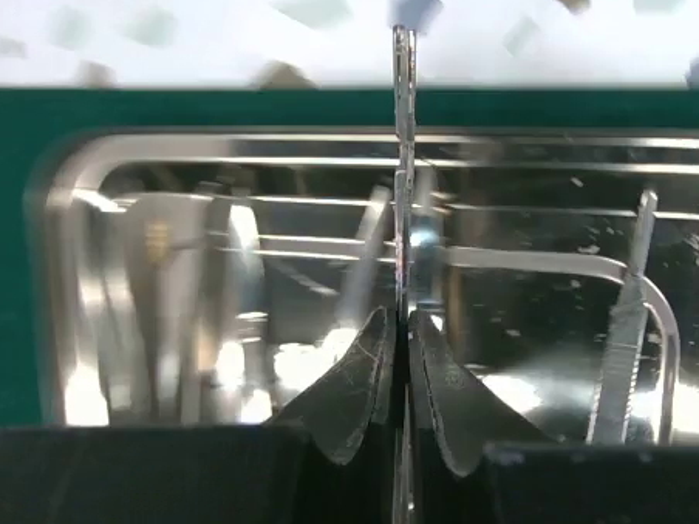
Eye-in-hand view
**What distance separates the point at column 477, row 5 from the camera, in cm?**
17.0 centimeters

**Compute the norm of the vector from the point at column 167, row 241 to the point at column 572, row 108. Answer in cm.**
14.0 centimeters

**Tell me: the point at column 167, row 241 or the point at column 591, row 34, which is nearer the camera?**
the point at column 591, row 34

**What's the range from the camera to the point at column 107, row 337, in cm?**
23.3 centimeters

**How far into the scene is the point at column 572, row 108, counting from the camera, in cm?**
16.5 centimeters

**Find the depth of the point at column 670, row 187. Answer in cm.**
15.7 centimeters

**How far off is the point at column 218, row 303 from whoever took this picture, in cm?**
21.3 centimeters

